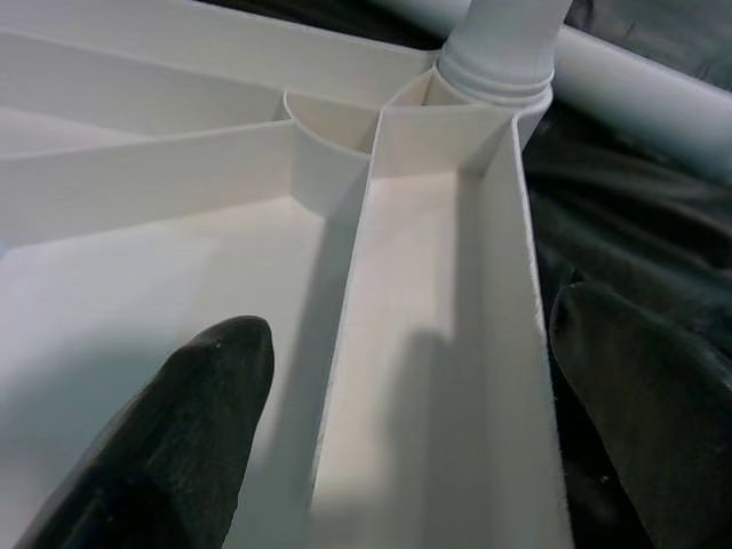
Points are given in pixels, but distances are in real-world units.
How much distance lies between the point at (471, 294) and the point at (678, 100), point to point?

0.162 meters

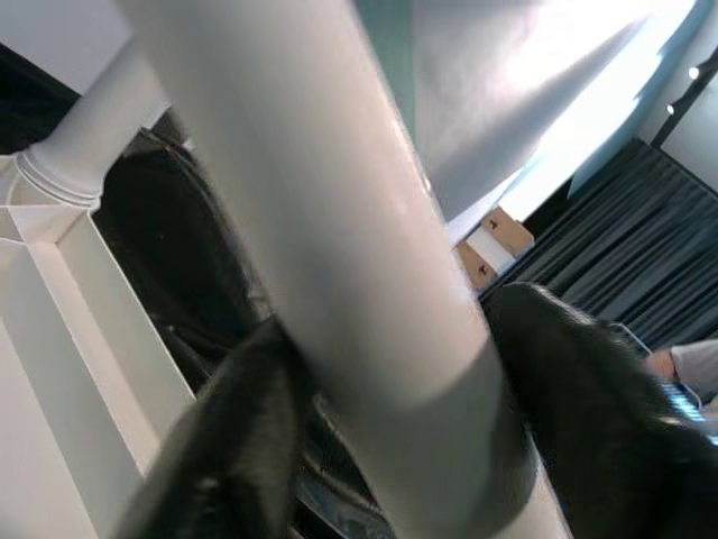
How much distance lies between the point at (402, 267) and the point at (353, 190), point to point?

0.014 meters

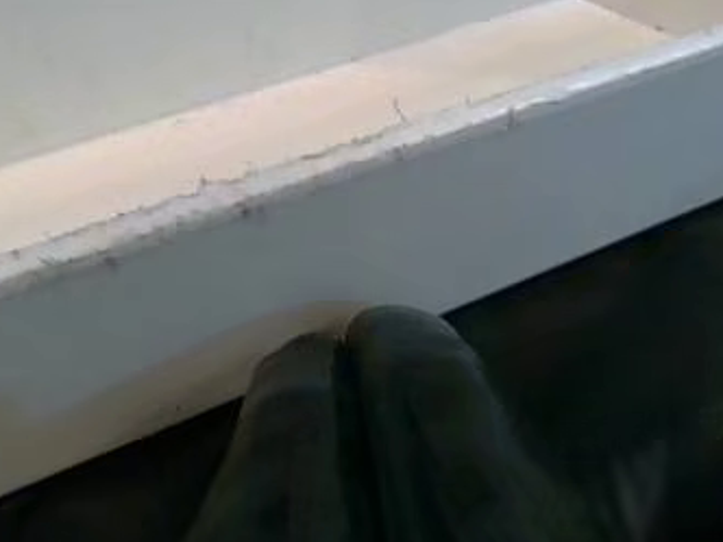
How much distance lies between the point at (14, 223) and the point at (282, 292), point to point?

0.061 meters

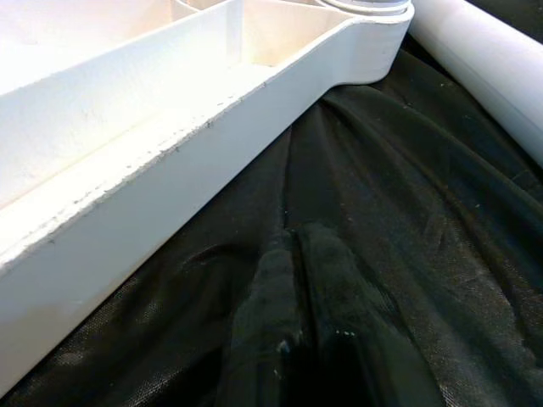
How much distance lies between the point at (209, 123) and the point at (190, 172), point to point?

0.017 meters

